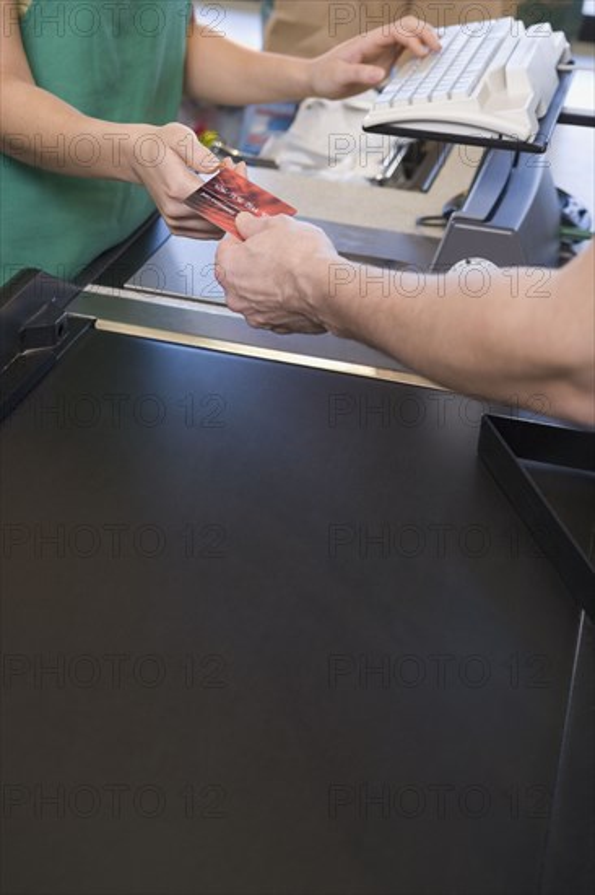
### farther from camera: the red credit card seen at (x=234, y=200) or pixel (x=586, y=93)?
pixel (x=586, y=93)

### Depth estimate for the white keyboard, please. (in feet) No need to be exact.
5

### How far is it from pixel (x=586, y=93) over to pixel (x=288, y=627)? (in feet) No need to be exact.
2

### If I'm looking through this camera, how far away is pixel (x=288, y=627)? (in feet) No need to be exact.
4

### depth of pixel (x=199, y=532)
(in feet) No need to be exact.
4

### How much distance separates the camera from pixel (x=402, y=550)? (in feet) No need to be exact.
4

